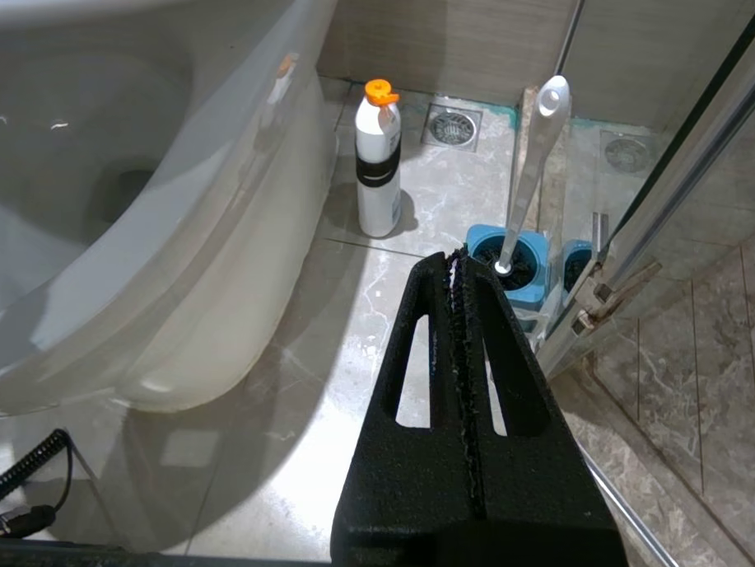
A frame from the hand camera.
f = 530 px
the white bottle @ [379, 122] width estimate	2 in
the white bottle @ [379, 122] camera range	25 in
